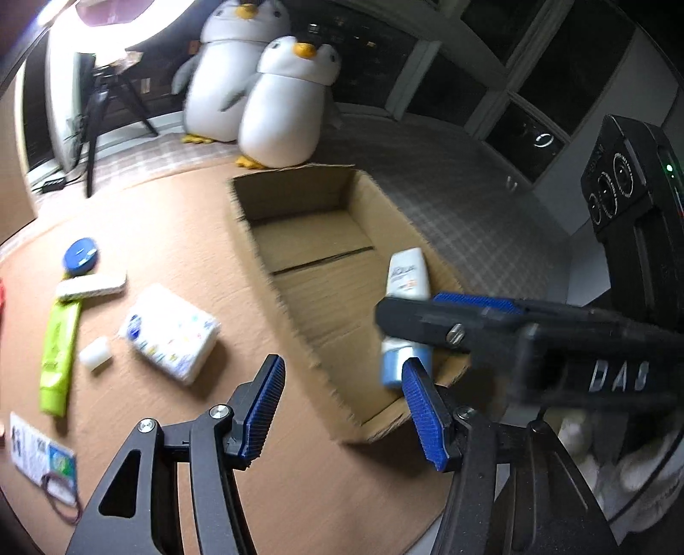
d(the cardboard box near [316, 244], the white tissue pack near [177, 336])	18.0 centimetres
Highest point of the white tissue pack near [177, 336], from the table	3.0 centimetres
